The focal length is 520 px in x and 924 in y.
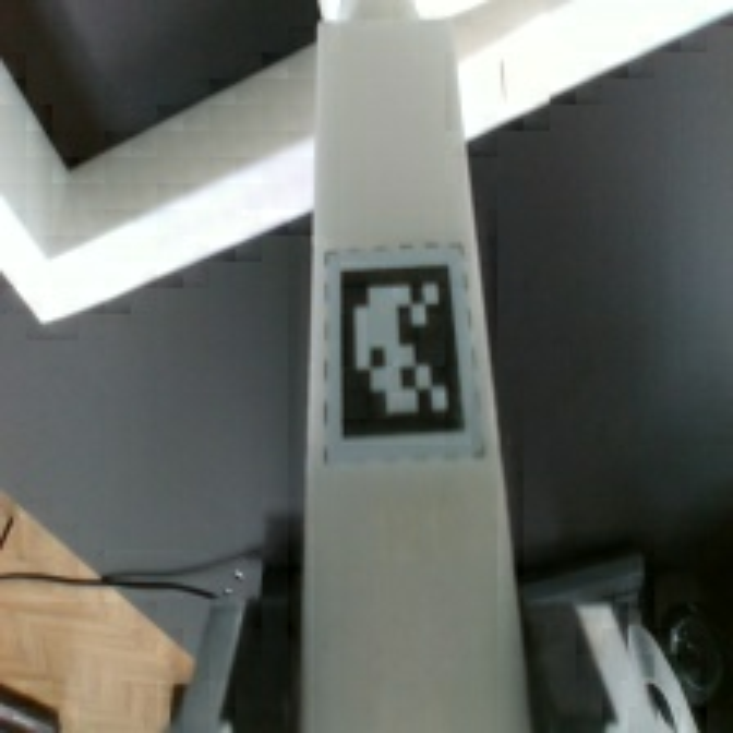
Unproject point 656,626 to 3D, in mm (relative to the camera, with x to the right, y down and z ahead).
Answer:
(270, 142, 492)

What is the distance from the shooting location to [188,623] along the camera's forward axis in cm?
50.5

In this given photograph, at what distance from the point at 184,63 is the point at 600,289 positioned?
0.725 ft

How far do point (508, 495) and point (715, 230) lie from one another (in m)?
0.180

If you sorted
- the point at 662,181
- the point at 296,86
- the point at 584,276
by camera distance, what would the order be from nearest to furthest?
the point at 296,86, the point at 662,181, the point at 584,276

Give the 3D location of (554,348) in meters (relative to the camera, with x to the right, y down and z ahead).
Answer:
(0.110, -0.004, 0.311)

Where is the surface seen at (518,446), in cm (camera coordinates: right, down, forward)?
(10.4, 3.4, 36.6)

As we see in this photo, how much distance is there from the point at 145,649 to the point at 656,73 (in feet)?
10.107

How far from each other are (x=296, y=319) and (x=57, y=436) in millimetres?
173

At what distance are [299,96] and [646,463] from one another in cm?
31.5

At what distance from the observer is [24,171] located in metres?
0.209

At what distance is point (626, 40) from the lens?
0.179 metres

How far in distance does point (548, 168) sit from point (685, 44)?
6.0 centimetres

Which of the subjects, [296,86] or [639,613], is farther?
[639,613]

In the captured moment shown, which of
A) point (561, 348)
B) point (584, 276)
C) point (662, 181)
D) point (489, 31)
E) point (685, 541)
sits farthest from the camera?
point (685, 541)

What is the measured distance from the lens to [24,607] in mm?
2513

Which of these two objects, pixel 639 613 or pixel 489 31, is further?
pixel 639 613

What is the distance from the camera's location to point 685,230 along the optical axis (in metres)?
0.267

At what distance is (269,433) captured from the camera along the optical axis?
34.4 cm

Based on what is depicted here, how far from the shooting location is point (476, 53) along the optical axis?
0.587 feet

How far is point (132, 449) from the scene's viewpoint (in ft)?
1.138

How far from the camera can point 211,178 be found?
0.201 metres
